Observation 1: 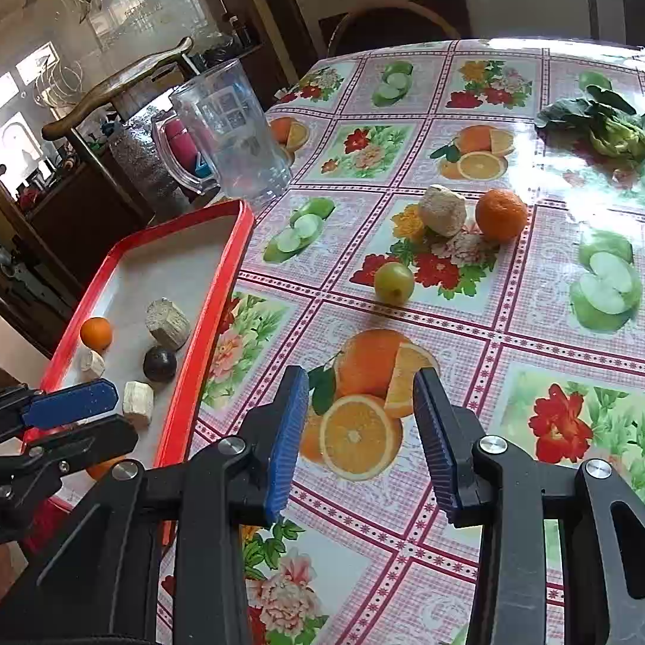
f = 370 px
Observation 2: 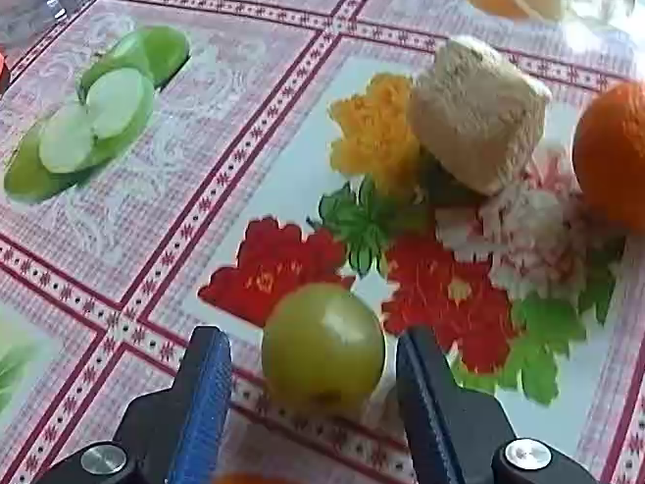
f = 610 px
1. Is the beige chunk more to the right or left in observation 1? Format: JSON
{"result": "right"}
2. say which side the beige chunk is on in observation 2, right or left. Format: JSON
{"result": "right"}
